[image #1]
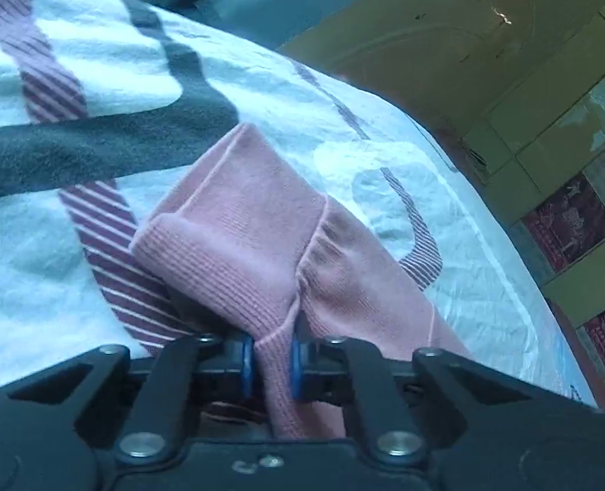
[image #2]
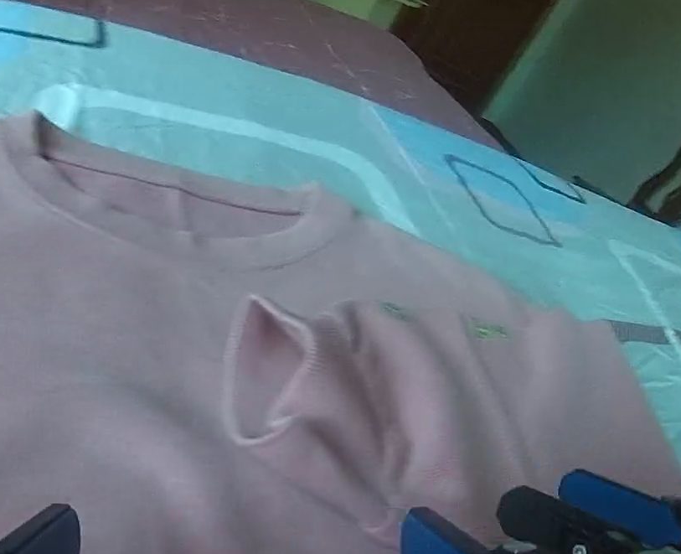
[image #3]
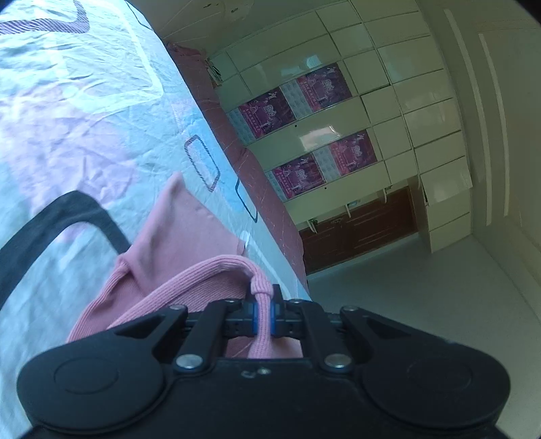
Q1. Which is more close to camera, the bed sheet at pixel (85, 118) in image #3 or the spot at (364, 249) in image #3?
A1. The bed sheet at pixel (85, 118) in image #3 sits closer.

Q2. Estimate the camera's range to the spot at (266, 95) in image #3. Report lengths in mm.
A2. Somewhere near 2206mm.

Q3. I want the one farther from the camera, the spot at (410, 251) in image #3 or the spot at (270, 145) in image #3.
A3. It would be the spot at (410, 251) in image #3.

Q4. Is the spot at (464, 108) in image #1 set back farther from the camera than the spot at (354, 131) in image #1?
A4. Yes

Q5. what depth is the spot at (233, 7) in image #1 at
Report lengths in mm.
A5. I'd estimate 518mm.

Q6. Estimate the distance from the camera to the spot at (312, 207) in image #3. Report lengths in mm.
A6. Estimated at 2840mm.

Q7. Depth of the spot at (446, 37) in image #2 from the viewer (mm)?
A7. 3235mm, roughly.

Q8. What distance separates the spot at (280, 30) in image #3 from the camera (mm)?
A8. The spot at (280, 30) in image #3 sits about 1825mm away.

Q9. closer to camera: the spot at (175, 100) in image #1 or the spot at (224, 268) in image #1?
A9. It looks like the spot at (224, 268) in image #1 is nearer.

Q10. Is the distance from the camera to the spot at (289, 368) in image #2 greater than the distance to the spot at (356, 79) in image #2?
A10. No

